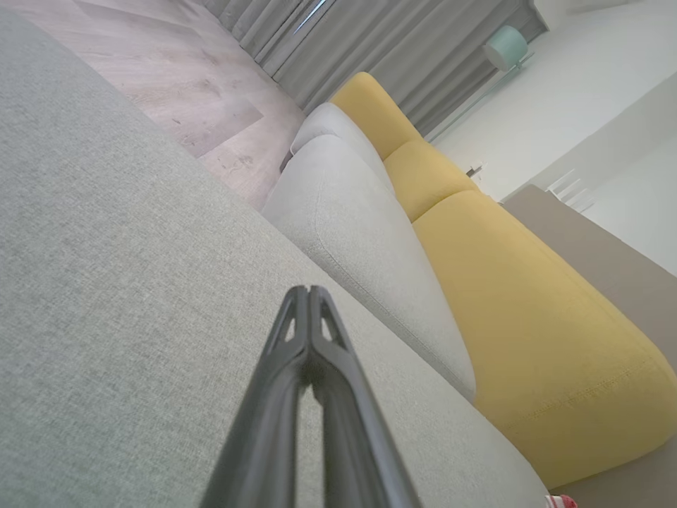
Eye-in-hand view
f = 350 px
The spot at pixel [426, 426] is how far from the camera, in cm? Somewhere near 34 centimeters.
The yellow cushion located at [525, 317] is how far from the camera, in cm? Somewhere near 90 centimeters.
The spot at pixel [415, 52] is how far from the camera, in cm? Somewhere near 319 centimeters.
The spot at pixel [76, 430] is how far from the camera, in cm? Somewhere near 12 centimeters.
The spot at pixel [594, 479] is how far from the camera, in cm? Somewhere near 80 centimeters.
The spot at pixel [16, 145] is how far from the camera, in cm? Somewhere near 17 centimeters.
